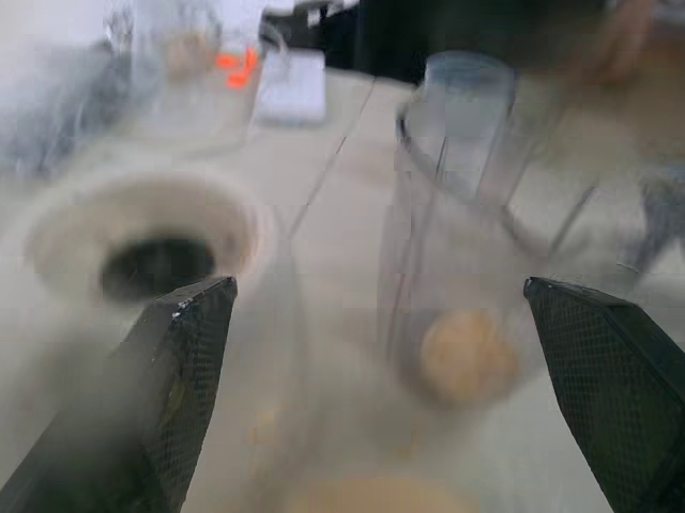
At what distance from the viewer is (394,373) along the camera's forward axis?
0.277m

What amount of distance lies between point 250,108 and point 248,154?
0.098 m

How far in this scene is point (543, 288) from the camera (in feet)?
0.306

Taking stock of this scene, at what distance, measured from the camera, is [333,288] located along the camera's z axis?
32.1 centimetres

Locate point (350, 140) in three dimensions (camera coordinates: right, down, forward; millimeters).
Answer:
(11, -134, 478)

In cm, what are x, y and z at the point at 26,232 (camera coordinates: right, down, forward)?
(-11.2, -0.9, 14.8)

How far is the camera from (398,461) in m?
0.239

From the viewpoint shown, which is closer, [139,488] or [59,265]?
[139,488]

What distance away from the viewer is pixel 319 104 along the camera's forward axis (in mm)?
501

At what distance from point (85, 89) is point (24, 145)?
0.095 meters

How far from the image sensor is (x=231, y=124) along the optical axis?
0.477 metres

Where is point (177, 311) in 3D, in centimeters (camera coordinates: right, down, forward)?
(-2.7, 0.9, 6.8)

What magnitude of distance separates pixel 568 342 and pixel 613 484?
0.082 ft

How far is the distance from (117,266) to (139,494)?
0.391 feet

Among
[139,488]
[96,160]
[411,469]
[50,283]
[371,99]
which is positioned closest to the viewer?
[139,488]

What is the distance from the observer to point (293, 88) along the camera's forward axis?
1.663ft

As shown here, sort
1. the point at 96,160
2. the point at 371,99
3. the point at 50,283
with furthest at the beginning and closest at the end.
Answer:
the point at 371,99, the point at 96,160, the point at 50,283

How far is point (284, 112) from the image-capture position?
0.498 meters

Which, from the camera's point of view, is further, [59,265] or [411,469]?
[411,469]

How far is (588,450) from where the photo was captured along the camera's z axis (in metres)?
0.075

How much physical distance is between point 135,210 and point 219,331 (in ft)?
0.390

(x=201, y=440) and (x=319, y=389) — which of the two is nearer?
(x=201, y=440)

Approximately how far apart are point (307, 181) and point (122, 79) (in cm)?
23.7
